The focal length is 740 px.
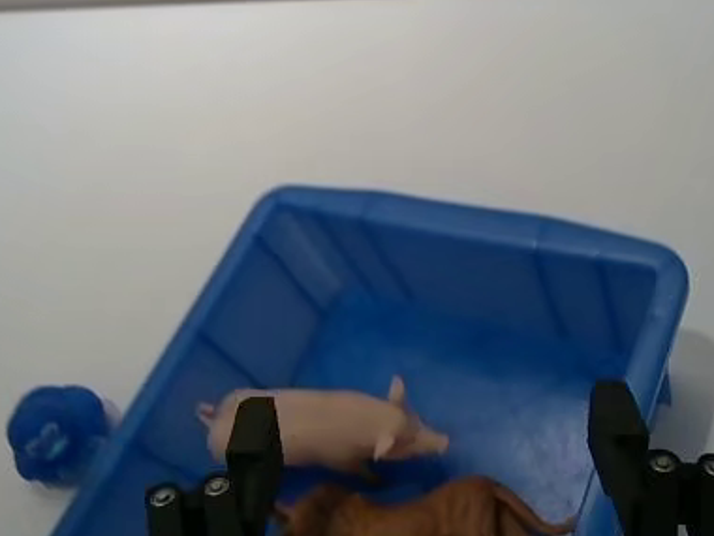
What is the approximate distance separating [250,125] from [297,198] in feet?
0.583

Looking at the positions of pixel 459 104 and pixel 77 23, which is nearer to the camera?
pixel 459 104

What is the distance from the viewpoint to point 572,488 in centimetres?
27.2

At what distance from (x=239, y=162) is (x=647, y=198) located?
0.244 meters

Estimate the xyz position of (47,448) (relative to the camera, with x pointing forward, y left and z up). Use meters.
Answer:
(0.347, 0.138, -0.080)

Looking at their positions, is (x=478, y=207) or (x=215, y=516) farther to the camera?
(x=478, y=207)

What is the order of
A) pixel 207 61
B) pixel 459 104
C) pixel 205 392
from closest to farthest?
pixel 205 392
pixel 459 104
pixel 207 61

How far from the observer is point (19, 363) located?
0.435m

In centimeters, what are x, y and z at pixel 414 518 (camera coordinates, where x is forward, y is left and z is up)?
(25.9, -2.0, -8.6)

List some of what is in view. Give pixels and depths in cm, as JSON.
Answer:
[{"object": "brown doll", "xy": [416, 527], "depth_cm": 25.6}, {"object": "pig", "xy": [324, 427], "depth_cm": 27.5}]

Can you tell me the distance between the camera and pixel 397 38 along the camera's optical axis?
460mm

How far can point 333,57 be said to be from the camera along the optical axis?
0.475 meters

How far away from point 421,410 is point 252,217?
0.108m

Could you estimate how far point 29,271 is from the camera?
479 millimetres

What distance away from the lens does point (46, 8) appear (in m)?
0.670

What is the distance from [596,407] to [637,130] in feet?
0.765

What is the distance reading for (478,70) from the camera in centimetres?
41.7

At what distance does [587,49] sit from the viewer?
1.287 ft
